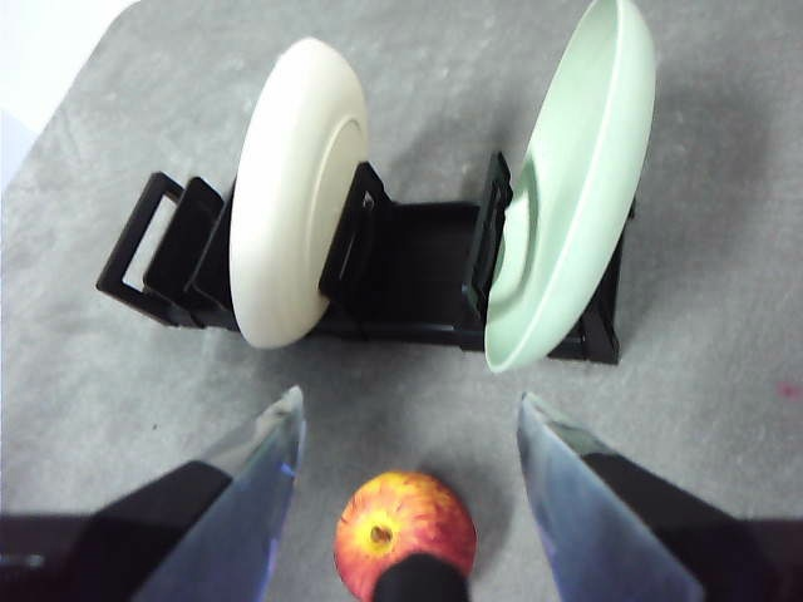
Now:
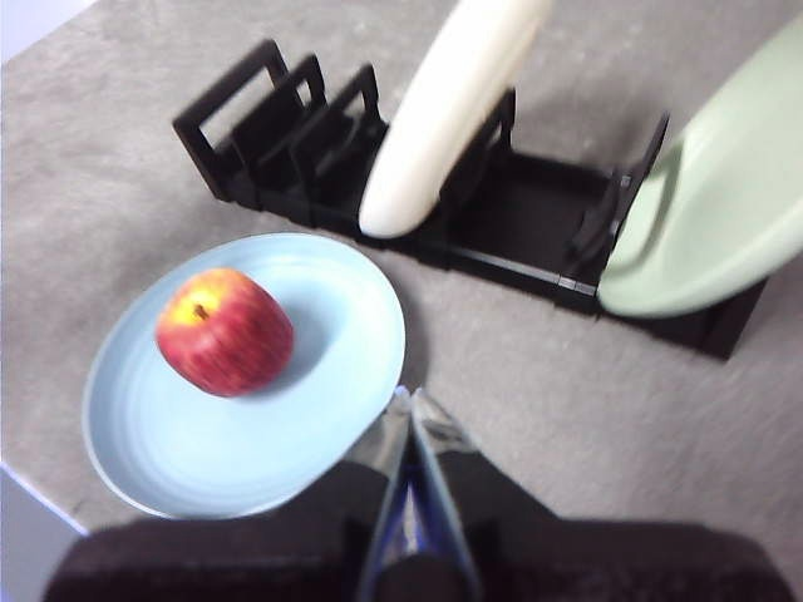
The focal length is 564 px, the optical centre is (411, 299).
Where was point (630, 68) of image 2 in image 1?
[490, 70]
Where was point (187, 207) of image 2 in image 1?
[145, 342]
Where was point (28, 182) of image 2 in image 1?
[17, 357]
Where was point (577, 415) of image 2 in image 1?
[499, 453]
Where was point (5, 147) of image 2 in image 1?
out of view
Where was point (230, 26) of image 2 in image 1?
[140, 143]
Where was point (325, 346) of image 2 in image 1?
hidden
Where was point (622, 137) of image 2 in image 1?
[495, 150]
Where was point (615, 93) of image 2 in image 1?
[481, 103]
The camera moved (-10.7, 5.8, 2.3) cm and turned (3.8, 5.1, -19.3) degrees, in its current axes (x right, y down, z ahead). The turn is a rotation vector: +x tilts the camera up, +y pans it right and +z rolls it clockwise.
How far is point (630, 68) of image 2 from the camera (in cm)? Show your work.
In image 1: (490, 70)
Lens distortion: small
Without the rotation = (490, 70) rotated by (-3.8, -5.1, 19.3) degrees = (501, 144)
Shift in x = 501 − 630 = -129 px
Pixels from centre = 501 − 411 = 90 px
Depth = (focal length × move right − pixels from centre × move ahead) / shift = (564 × (-10.7) − 90 × 2.3) / (-129) = (-6034.8 − 207) / (-129) = -6241.8 / (-129) = 48.4 cm
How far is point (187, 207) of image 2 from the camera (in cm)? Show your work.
In image 1: (145, 342)
Lens distortion: small
Without the rotation = (145, 342) rotated by (-3.8, -5.1, 19.3) degrees = (75, 278)
Shift in x = 75 − 187 = -112 px
Pixels from centre = 75 − 411 = -336 px
Depth = (focal length × move right − pixels from centre × move ahead) / shift = (564 × (-10.7) − (-336) × 2.3) / (-112) = (-6034.8 − (-772.8)) / (-112) = -5262 / (-112) = 47.0 cm
